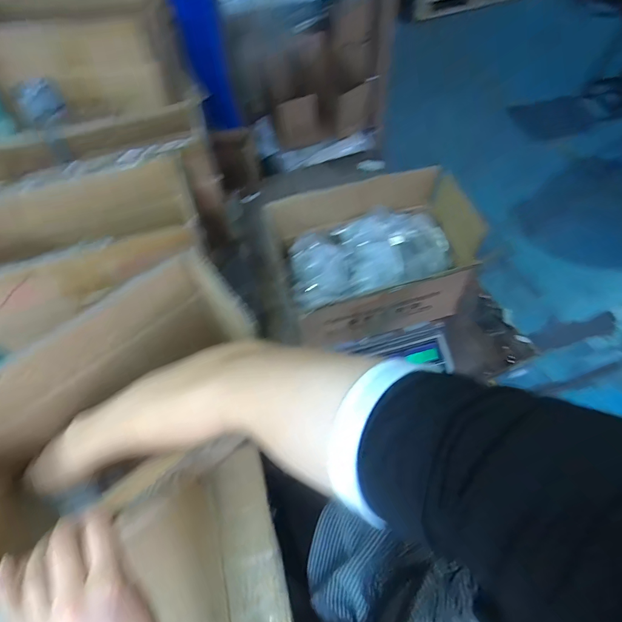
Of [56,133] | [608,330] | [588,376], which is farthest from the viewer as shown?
[608,330]

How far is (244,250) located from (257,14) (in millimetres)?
1070

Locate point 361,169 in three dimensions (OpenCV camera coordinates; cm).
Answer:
(15.9, -44.5, 118.1)

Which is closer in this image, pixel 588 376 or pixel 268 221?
pixel 268 221

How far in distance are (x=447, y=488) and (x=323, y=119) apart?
1.691 meters

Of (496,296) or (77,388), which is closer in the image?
(77,388)

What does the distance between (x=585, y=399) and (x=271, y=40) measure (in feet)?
5.596

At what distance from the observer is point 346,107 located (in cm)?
157.0

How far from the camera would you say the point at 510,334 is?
0.831 meters

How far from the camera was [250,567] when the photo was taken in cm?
45.5

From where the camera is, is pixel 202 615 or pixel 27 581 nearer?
pixel 27 581

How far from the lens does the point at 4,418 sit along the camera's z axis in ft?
1.290

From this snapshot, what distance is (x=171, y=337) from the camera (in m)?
0.517

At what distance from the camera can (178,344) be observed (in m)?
0.543

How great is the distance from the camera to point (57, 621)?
0.245 meters

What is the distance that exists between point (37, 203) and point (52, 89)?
27.6cm

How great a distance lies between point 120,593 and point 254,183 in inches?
58.92

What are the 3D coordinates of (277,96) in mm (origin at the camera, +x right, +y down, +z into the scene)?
(-145, -923, 1613)

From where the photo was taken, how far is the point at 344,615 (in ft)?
1.613

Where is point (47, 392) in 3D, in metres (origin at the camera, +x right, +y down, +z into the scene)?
(-0.293, 0.091, 0.417)

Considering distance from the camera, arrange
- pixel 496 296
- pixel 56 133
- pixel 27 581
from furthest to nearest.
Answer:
pixel 496 296 > pixel 56 133 > pixel 27 581

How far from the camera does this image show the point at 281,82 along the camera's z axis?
158.5 cm

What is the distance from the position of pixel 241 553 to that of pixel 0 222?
0.539m
